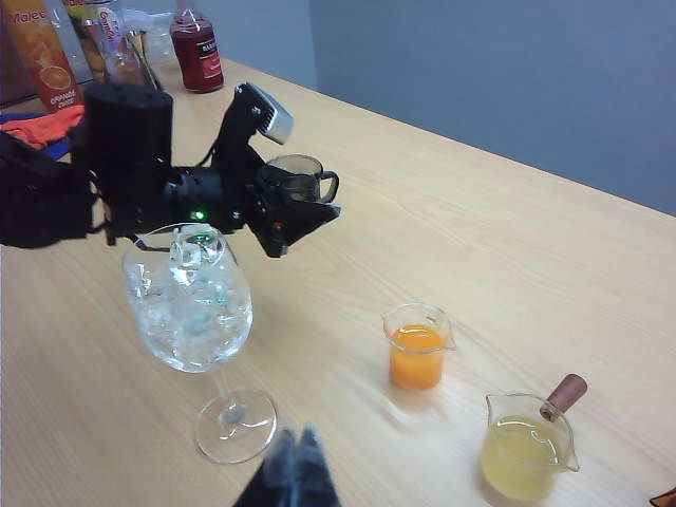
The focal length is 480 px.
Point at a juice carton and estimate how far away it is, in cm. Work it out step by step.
Pixel: (41, 53)
Opposite edges: (21, 59), (60, 43)
Apparent span = √((60 - 21)² + (59 - 43)²) = 42 px
Real span ≈ 7.7 cm
Distance from the camera = focal length · real span / apparent span = 480 · 7.7 / 42 = 88.0 cm
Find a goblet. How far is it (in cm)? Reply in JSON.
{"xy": [195, 306], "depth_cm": 30.8}
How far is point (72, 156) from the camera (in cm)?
34.0
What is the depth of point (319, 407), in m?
0.442
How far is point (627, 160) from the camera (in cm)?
153.8
